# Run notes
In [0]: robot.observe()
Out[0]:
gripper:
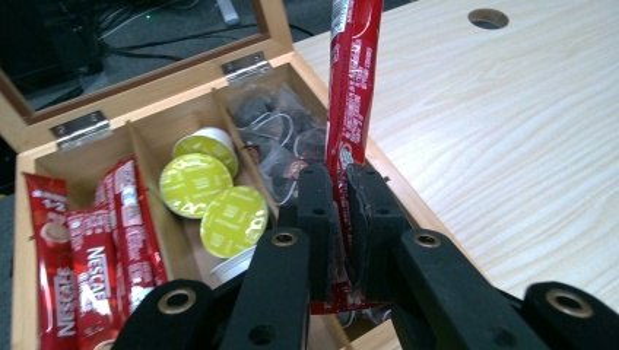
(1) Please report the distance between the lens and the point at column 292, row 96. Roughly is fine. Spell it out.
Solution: two hundred fifty-eight millimetres
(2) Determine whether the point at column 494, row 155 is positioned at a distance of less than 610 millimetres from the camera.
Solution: yes
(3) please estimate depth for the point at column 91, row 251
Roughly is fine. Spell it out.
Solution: one hundred ninety-one millimetres
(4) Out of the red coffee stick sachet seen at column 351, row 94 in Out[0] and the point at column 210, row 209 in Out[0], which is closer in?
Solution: the red coffee stick sachet seen at column 351, row 94 in Out[0]
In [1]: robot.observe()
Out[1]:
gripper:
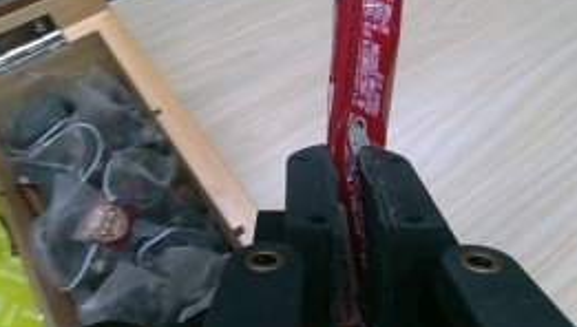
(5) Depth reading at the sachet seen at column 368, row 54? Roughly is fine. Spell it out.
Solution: one hundred eight millimetres
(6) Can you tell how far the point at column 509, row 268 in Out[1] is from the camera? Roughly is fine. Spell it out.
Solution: seventy millimetres
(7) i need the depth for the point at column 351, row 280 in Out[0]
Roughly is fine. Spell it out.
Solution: ninety-one millimetres
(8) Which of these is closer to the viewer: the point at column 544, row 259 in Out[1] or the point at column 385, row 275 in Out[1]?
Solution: the point at column 385, row 275 in Out[1]
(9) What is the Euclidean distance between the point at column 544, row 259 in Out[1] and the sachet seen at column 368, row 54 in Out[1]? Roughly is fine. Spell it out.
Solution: one hundred eighty-three millimetres
